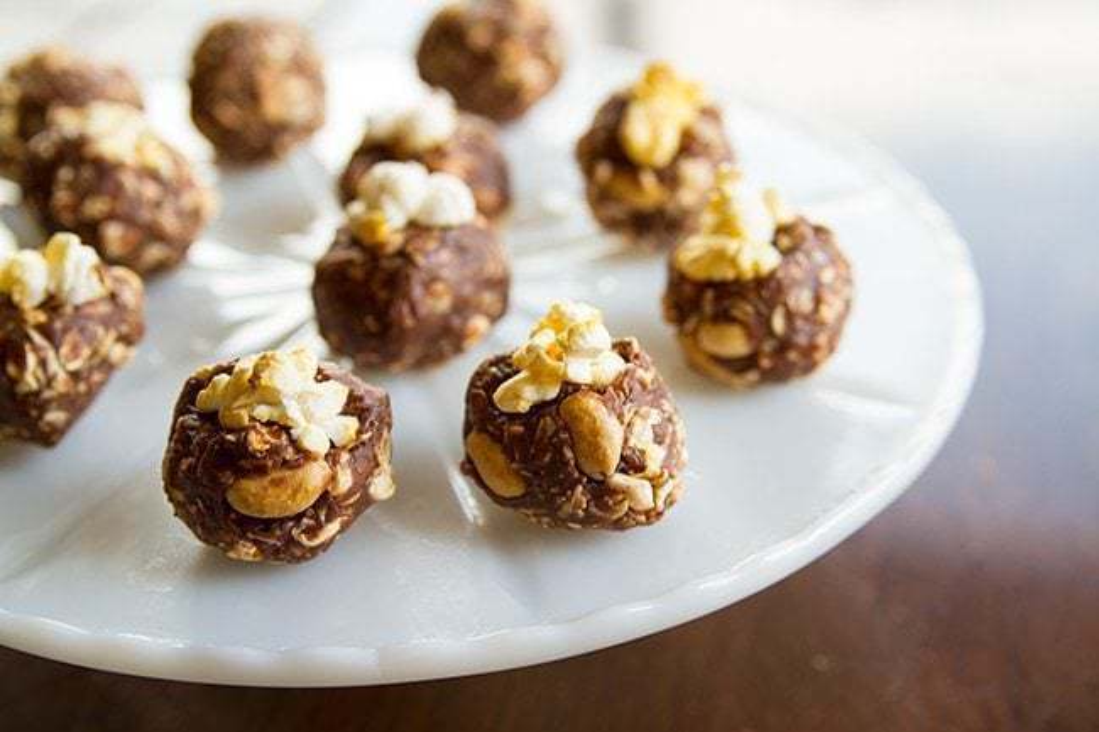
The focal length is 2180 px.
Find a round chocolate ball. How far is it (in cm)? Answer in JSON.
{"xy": [274, 472], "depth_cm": 33.7}
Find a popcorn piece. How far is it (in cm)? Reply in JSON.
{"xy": [283, 399], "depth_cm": 34.1}
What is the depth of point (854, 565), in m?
0.38
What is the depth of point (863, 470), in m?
0.37
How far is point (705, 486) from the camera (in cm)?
36.5
